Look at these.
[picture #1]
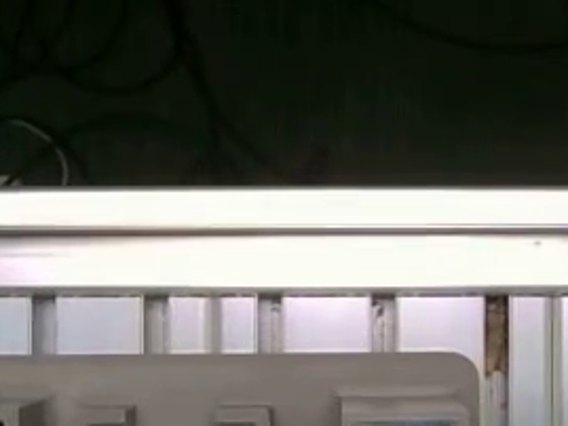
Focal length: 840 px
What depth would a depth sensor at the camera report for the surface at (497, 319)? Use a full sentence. In this image, the depth of the surface at (497, 319) is roughly 0.29 metres.
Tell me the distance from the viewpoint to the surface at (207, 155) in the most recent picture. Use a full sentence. Measured from the camera, the surface at (207, 155) in the most recent picture is 1.14 metres away.
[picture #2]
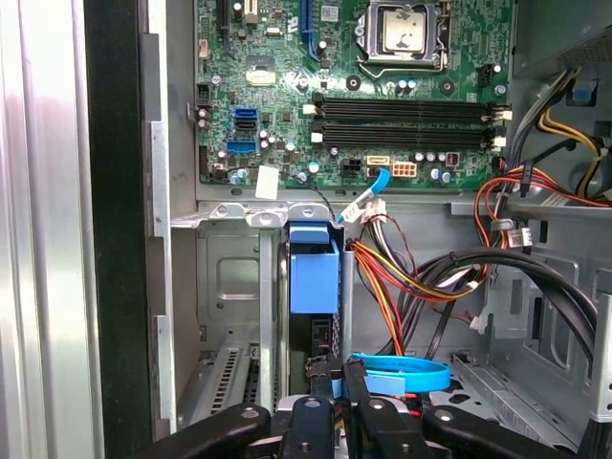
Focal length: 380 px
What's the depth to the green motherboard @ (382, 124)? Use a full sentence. From the viewpoint of this photo, the green motherboard @ (382, 124) is 0.30 metres away.
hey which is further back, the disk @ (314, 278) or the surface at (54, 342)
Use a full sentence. Ranking the disk @ (314, 278) and the surface at (54, 342) by depth, the farther comes out as the surface at (54, 342).
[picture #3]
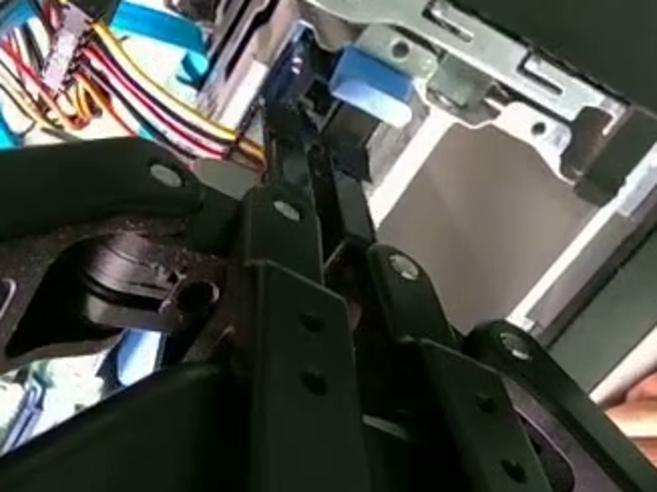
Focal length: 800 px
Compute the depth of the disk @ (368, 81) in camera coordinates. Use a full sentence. From the lens, the disk @ (368, 81) is about 0.16 metres away.
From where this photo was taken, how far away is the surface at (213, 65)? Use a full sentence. The surface at (213, 65) has a depth from the camera of 0.22 metres.
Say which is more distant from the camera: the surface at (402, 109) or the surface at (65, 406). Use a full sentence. Comparing the surface at (65, 406) and the surface at (402, 109), the more distant object is the surface at (65, 406).
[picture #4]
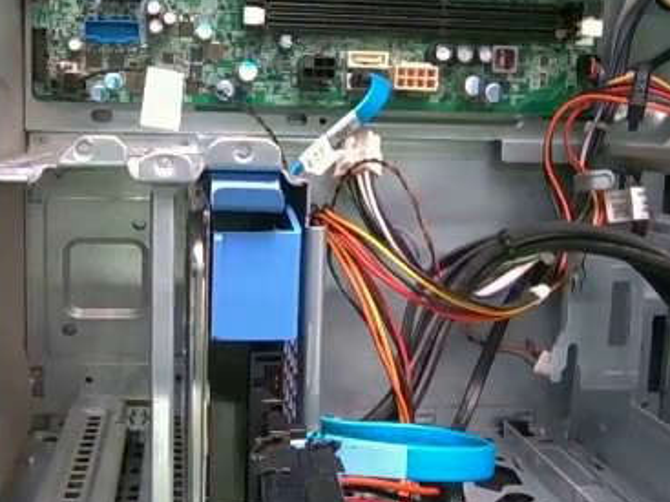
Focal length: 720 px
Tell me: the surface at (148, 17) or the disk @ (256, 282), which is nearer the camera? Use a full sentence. Checking the surface at (148, 17) against the disk @ (256, 282), the one with less depth is the disk @ (256, 282).
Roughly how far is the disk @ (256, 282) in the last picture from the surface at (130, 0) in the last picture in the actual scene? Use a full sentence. Taking depth into account, the disk @ (256, 282) in the last picture and the surface at (130, 0) in the last picture are 0.17 metres apart.
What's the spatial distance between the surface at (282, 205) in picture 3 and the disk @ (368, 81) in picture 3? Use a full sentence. The actual distance between the surface at (282, 205) in picture 3 and the disk @ (368, 81) in picture 3 is close to 0.05 metres.
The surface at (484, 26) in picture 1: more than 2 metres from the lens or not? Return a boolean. False
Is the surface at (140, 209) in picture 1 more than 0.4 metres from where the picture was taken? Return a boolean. False
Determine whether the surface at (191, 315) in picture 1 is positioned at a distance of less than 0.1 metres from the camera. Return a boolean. False
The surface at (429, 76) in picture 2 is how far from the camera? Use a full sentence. The distance between the camera and the surface at (429, 76) in picture 2 comes out to 0.30 metres.
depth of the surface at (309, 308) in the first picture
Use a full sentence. The distance from the camera to the surface at (309, 308) in the first picture is 0.29 metres.
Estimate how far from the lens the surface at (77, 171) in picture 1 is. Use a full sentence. The camera is separated from the surface at (77, 171) in picture 1 by 1.15 metres.
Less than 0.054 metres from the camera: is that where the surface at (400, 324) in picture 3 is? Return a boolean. False
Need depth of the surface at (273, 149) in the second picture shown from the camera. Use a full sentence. The scene depth at the surface at (273, 149) in the second picture shown is 0.30 metres.
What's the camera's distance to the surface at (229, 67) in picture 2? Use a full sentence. From the lens, the surface at (229, 67) in picture 2 is about 0.29 metres away.
